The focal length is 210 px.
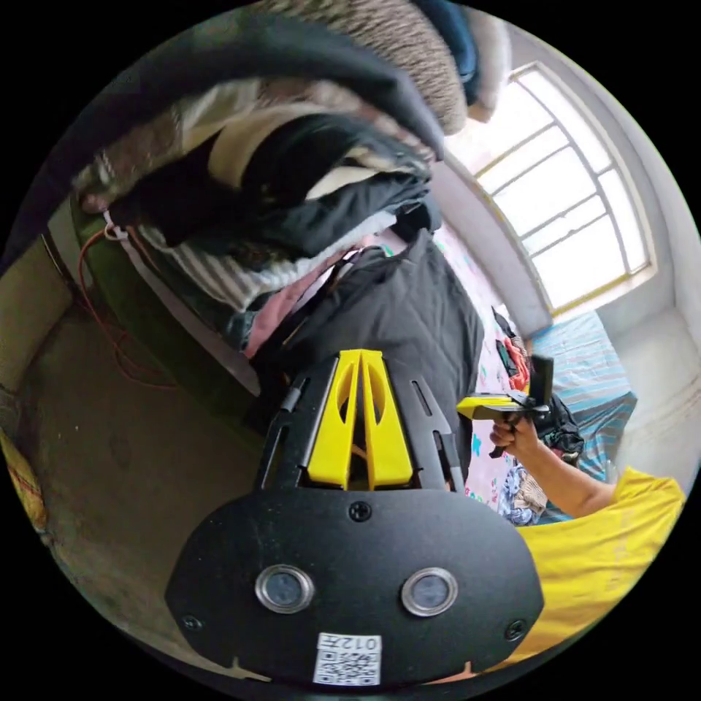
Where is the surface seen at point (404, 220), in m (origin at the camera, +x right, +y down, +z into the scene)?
(0.248, -0.646, 0.830)

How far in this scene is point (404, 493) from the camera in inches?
1.98

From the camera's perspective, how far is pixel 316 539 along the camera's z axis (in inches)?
1.56

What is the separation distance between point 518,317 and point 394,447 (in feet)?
9.817

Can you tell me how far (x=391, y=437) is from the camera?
7.3 cm

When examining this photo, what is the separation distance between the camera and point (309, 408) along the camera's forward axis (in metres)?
0.083

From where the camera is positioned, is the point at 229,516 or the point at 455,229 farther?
the point at 455,229

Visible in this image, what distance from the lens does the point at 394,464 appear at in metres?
0.065

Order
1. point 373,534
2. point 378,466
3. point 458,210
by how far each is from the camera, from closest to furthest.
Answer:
point 373,534 < point 378,466 < point 458,210

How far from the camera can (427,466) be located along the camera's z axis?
6.3 cm

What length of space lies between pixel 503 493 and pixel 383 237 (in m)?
1.378

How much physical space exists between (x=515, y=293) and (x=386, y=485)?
2.862 m

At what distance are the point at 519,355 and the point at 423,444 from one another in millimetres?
1862

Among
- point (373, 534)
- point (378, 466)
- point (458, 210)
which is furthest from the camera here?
point (458, 210)

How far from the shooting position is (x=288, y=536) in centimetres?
4.0

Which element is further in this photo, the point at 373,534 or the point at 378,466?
the point at 378,466

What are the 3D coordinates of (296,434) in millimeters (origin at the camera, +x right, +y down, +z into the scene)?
(-21, 29, 73)

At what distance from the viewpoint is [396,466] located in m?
0.064

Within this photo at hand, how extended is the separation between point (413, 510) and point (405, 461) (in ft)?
0.068

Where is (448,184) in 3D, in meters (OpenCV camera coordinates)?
(1.012, -1.819, 1.553)

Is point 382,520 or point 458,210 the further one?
point 458,210

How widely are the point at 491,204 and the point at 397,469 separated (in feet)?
8.661

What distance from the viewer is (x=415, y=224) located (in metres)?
0.826
